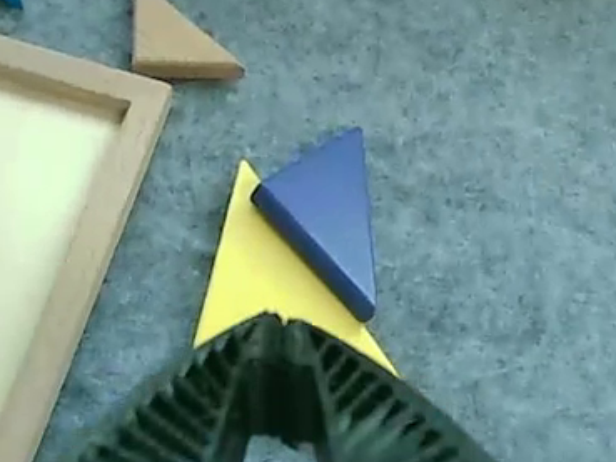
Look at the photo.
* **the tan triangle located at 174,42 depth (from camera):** 23.3 cm.
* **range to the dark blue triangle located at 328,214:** 21.3 cm.
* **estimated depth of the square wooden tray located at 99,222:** 20.6 cm.
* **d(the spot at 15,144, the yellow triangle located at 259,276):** 8.0 cm.
